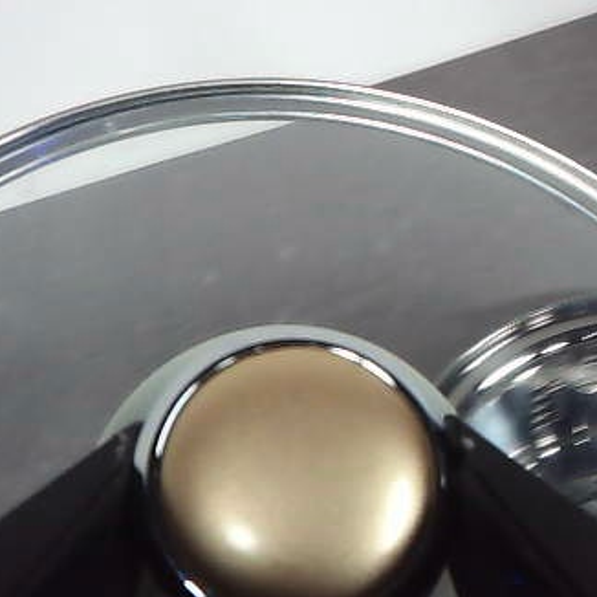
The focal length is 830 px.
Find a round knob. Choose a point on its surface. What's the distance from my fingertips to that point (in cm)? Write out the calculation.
Where the fingertips would meet: pixel (293, 445), depth ~ 13.3 cm
Round knob: pixel (299, 473), depth ~ 10.4 cm
Ahead = object depth - fingertip depth = 10.4 - 13.3 = -2.9 cm
Right of the fingertips ~ 0.1 cm
Down from the fingertips ~ -0.2 cm
Distance = sqrt(ahead**2 + right**2 + down**2) = sqrt((-2.9)**2 + 0.1**2 + (-0.2)**2) = 2.9 cm
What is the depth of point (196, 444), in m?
0.107
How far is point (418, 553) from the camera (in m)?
0.101
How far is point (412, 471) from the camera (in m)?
0.105
